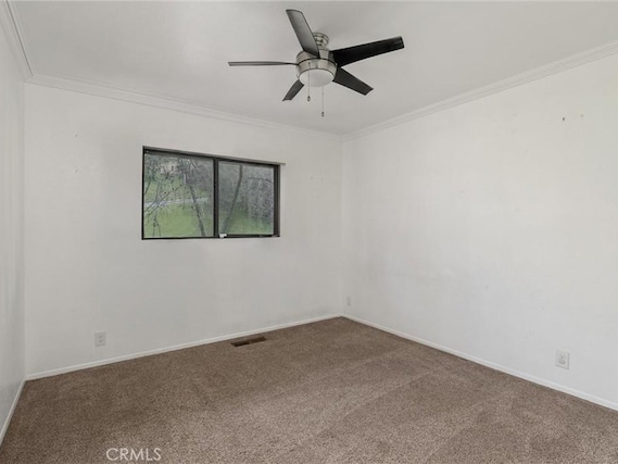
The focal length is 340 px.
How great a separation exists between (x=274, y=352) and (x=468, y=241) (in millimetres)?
2120

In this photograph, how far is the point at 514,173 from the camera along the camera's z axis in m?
2.86

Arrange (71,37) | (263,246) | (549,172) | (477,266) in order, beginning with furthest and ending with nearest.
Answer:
(263,246) > (477,266) > (549,172) > (71,37)

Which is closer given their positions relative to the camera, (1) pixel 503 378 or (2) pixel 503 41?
(2) pixel 503 41

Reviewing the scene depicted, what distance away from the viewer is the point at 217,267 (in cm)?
365

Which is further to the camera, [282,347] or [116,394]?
[282,347]

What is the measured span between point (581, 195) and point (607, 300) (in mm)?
753

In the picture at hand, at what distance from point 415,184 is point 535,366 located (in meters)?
1.96

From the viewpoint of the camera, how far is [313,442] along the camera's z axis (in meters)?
1.96

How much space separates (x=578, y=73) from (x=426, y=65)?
1079 millimetres

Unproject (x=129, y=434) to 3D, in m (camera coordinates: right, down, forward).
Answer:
(-1.05, 1.19, 2.02)

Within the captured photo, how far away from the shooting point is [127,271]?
3.13 meters

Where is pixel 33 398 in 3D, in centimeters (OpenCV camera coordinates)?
(-193, 117, 242)

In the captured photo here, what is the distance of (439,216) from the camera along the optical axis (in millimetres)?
3453

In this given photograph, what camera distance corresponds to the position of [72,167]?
2.87 meters

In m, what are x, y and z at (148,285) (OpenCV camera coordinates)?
(-1.51, 0.50, 3.24)

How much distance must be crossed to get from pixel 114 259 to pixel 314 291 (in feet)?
7.58

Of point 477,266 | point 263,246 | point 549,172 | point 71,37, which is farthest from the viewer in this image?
point 263,246

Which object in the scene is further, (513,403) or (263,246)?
(263,246)

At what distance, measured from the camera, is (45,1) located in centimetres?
187

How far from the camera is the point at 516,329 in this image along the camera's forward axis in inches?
112

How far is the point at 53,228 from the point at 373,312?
334 cm

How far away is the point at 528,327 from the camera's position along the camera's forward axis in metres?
2.77
